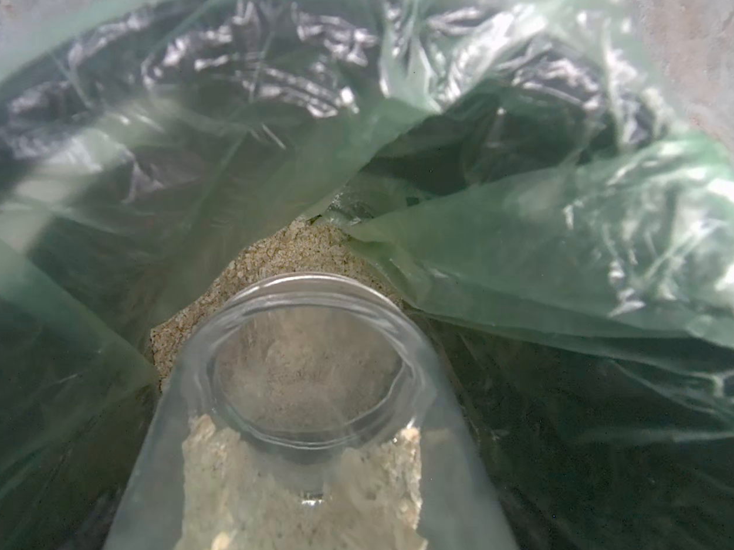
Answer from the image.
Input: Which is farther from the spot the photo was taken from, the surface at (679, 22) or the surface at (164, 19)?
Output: the surface at (679, 22)
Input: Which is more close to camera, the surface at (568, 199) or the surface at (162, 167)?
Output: the surface at (162, 167)
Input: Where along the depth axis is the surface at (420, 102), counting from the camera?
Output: around 3.0 in
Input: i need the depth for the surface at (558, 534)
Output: around 3.2 in
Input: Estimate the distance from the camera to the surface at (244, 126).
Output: around 3.0 in
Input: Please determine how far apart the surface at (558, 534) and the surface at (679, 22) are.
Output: around 18.9 in
